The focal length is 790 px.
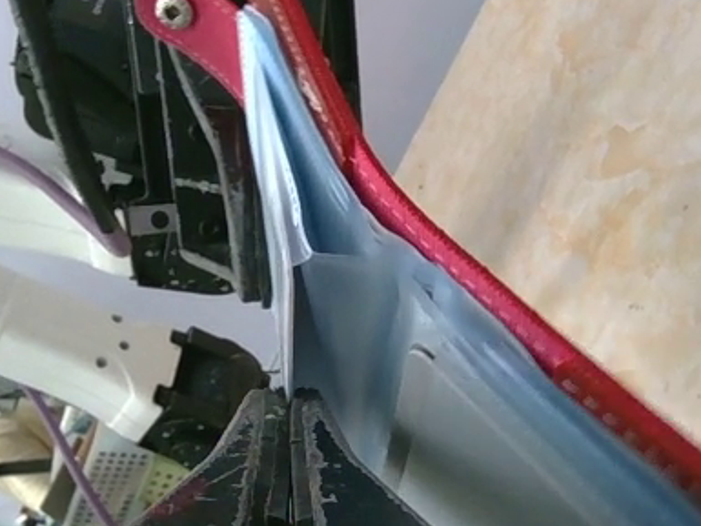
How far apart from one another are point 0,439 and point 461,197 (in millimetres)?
578

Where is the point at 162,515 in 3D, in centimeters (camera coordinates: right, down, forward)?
(-2.0, 2.8, 8.4)

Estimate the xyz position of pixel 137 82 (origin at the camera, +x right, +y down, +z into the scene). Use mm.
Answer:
(-66, -55, 241)

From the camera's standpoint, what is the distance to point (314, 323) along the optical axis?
0.137 metres

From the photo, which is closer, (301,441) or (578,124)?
(301,441)

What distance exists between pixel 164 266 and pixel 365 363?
10.34 inches

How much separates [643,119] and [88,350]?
1.115 ft

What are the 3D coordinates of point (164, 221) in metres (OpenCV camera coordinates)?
(-0.061, -0.014, 0.257)

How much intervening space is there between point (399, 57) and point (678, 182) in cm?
43.3

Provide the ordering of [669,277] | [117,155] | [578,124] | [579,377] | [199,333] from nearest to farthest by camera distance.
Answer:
[579,377] < [669,277] < [117,155] < [578,124] < [199,333]

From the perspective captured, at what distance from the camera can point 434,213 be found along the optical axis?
60.0 cm

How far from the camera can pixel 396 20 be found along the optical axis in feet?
2.358

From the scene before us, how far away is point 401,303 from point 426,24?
0.638m

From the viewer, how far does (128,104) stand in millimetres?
322

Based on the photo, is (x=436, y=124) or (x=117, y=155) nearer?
(x=117, y=155)

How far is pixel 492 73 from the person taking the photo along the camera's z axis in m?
0.595

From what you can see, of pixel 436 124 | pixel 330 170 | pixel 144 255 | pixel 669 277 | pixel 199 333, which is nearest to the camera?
pixel 330 170

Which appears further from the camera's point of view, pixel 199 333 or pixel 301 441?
pixel 199 333

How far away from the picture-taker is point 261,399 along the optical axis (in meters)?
0.132

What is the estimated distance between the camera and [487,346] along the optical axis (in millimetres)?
115

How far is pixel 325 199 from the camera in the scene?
13.0 centimetres

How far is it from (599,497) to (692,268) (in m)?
0.235

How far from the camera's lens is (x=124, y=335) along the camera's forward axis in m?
0.498
